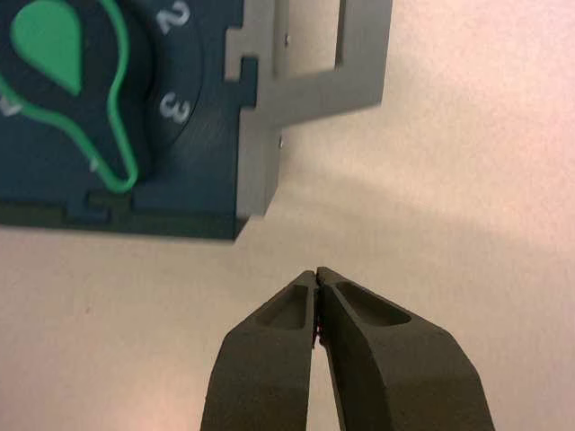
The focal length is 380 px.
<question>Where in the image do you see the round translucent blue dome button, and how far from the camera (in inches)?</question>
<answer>not in frame</answer>
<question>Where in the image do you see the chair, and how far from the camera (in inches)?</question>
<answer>not in frame</answer>
